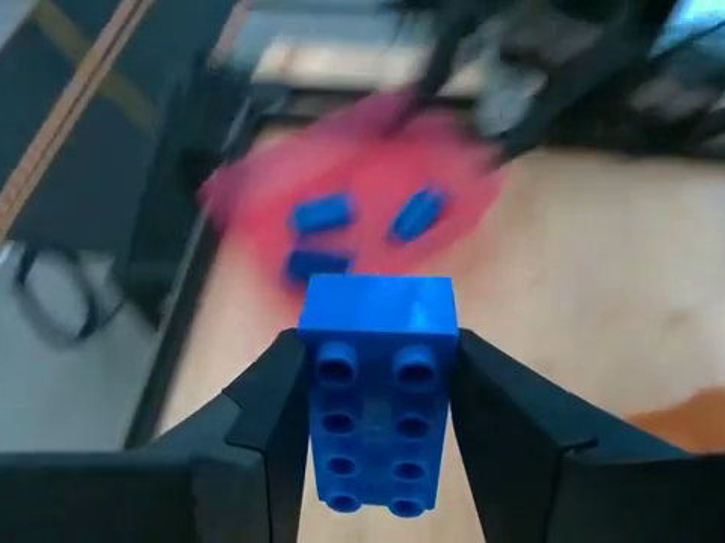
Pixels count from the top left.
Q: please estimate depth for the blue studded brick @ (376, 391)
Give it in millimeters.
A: 98 millimeters.
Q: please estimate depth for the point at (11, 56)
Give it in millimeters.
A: 2021 millimeters.
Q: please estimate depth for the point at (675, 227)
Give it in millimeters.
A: 540 millimeters.
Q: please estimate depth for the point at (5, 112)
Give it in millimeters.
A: 1834 millimeters.
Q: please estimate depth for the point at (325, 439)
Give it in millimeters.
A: 107 millimeters.
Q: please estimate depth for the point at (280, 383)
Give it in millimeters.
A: 78 millimeters.
